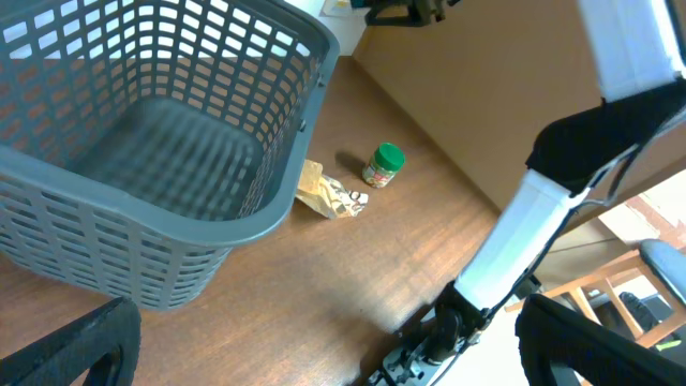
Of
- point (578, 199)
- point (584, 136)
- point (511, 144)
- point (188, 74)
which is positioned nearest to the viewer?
point (584, 136)

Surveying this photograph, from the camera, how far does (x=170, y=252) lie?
287 millimetres

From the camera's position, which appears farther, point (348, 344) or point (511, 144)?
point (511, 144)

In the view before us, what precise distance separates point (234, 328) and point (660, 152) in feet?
2.907

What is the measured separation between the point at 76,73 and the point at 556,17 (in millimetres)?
900

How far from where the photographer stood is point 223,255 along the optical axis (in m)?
0.330

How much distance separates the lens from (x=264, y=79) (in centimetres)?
58.7

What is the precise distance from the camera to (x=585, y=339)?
0.231 feet

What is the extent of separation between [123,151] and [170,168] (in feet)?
0.231

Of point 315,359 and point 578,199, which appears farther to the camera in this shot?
point 315,359

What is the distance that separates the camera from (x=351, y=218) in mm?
702

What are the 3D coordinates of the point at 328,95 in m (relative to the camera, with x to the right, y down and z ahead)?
(-0.042, -0.265, 0.946)

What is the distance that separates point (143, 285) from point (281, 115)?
1.174 ft

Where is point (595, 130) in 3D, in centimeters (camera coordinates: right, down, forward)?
(23.8, -6.0, 32.6)

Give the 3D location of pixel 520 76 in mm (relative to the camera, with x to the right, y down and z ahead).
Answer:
(434, -288, 851)

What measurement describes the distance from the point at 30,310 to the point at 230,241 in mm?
325

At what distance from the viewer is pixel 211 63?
2.041ft

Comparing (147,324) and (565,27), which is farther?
(565,27)

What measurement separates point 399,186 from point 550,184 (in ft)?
1.590

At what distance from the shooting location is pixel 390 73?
109.6 centimetres

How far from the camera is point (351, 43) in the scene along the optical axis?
109.8cm

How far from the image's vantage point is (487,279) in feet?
1.454

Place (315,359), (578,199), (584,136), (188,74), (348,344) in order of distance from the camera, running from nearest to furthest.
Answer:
1. (584,136)
2. (578,199)
3. (315,359)
4. (348,344)
5. (188,74)
